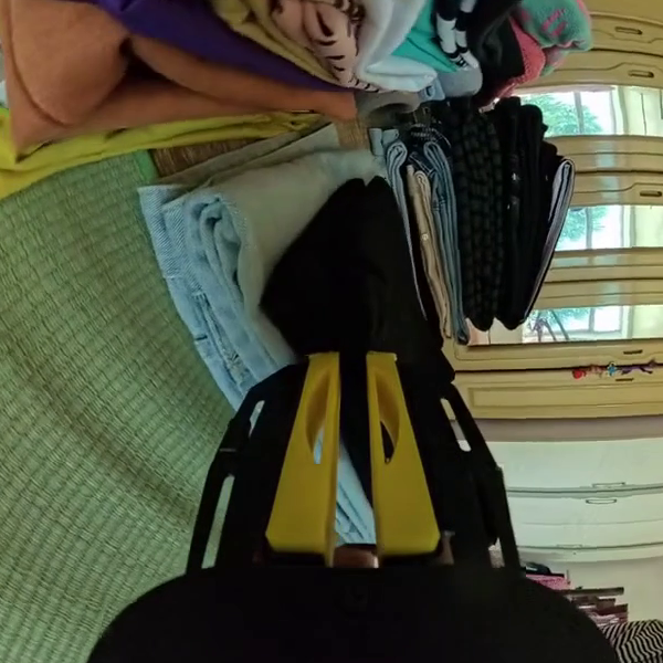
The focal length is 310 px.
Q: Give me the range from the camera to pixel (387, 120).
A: 60.0 cm
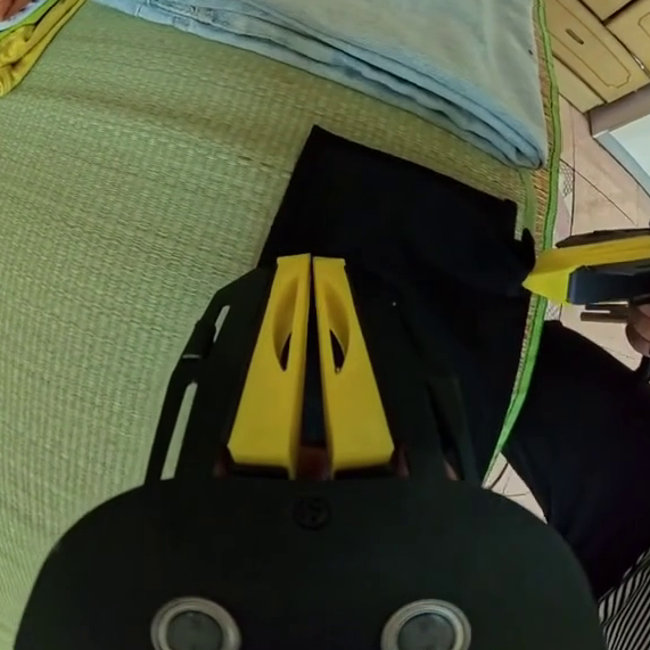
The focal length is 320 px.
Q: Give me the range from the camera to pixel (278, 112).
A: 23.7 cm
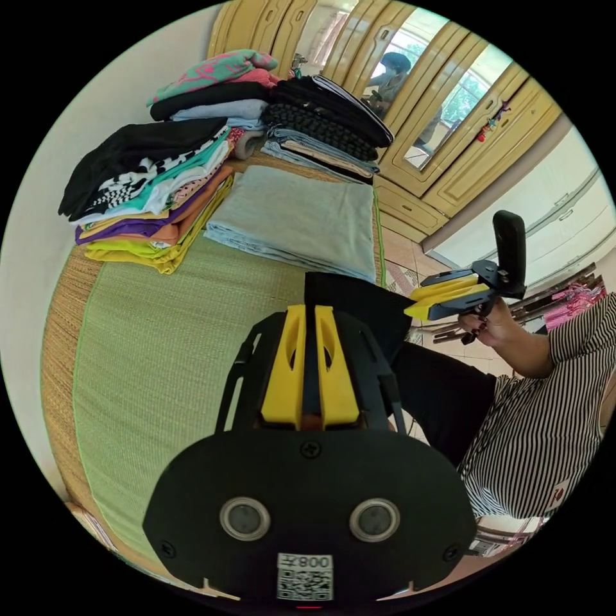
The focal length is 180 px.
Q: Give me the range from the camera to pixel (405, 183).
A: 110.8 cm
